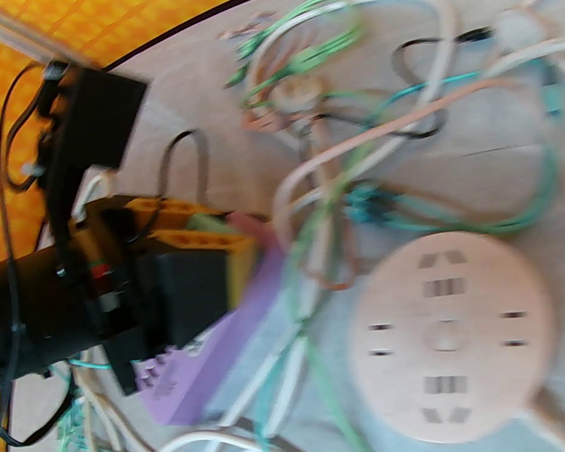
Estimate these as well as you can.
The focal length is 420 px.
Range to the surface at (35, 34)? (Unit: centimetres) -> Maybe 55.3 centimetres.
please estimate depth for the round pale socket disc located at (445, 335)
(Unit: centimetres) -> Around 17.5 centimetres.
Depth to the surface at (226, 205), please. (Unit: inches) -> Roughly 13.0 inches from the viewpoint.
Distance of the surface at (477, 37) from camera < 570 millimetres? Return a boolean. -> True
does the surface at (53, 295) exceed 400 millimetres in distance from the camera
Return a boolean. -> False
